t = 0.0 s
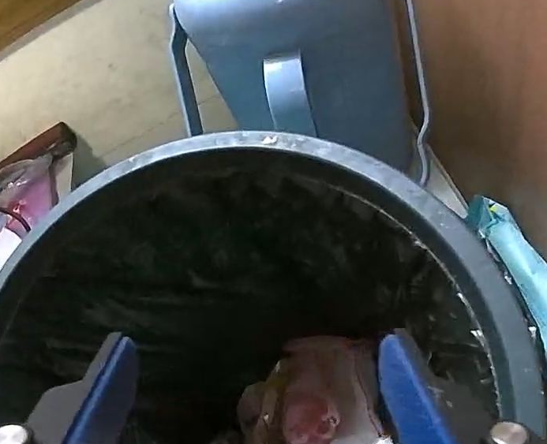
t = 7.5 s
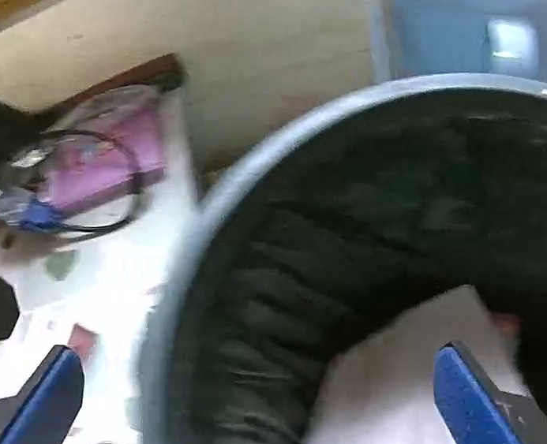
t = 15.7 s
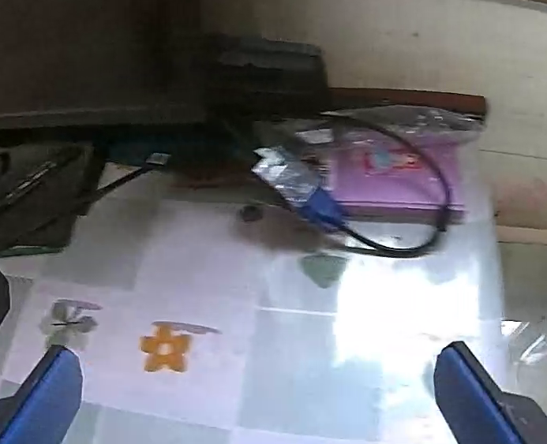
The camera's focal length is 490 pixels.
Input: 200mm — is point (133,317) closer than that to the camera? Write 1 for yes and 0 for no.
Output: 0
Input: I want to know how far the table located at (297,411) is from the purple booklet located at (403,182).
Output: 216mm
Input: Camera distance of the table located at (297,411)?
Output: 327mm
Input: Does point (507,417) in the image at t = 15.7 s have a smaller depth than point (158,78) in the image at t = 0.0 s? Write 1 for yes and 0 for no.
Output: 1
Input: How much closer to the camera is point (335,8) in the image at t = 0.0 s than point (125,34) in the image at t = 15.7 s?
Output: 57mm
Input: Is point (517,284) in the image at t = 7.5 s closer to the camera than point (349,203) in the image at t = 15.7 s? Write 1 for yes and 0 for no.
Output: 1
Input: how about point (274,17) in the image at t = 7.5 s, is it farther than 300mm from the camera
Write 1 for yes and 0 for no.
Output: 1
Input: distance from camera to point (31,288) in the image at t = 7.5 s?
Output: 420mm
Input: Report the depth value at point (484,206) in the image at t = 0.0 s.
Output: 403mm
